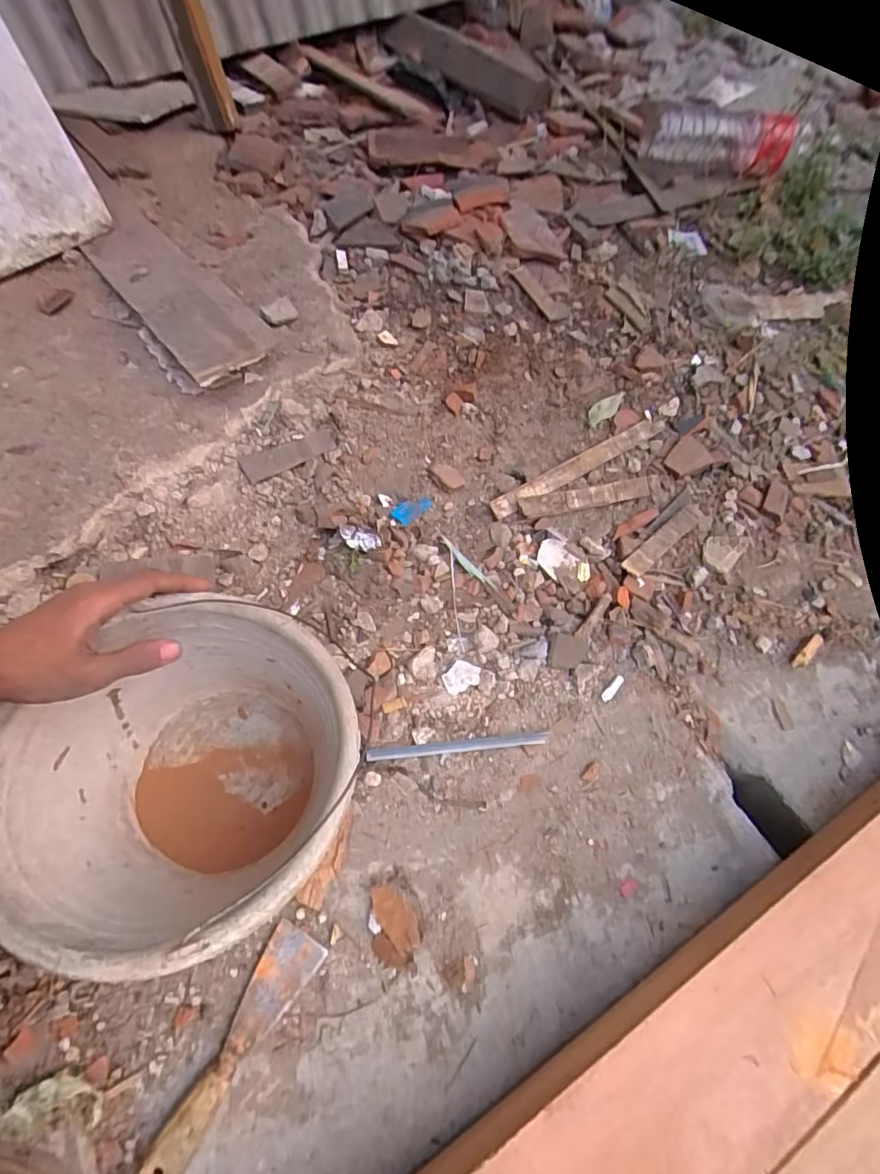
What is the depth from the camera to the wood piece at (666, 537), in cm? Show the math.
Opposite edges: (627, 574), (697, 506)
True size parallel to the image plane ≈ 11.8 cm
Apparent size = √((697 - 627)² + (574 - 506)²) = 98 px
Focal length ≈ 540 px
Distance from the camera = focal length · true size / apparent size = 540 · 11.8 / 98 = 65.0 cm
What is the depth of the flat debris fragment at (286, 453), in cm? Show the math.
Opposite edges: (241, 471), (335, 439)
True size parallel to the image plane ≈ 11.9 cm
Apparent size = √((335 - 241)² + (471 - 439)²) = 99 px
Distance from the camera = focal length · true size / apparent size = 540 · 11.9 / 99 = 64.9 cm
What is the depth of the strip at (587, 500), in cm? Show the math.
Opposite edges: (520, 510), (655, 485)
True size parallel to the image plane ≈ 17.1 cm
Apparent size = √((655 - 520)² + (510 - 485)²) = 137 px
Distance from the camera = focal length · true size / apparent size = 540 · 17.1 / 137 = 67.4 cm
